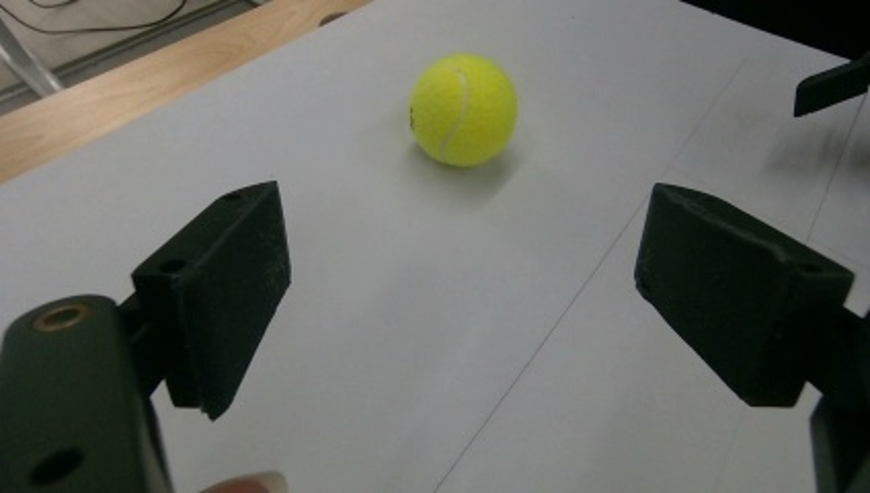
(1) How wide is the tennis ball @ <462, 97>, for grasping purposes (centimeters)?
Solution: 6.1
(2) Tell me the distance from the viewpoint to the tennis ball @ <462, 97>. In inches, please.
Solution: 9.7
